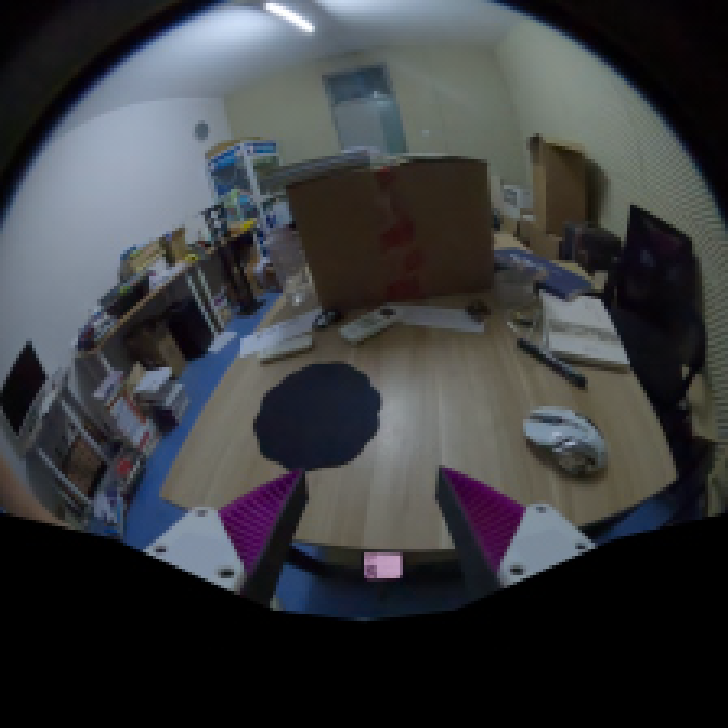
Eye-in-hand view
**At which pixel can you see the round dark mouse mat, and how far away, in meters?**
<320, 414>, 0.416 meters

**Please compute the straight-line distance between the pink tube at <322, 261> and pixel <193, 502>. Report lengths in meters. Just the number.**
no pink tube in this image

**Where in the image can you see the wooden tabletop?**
<424, 407>

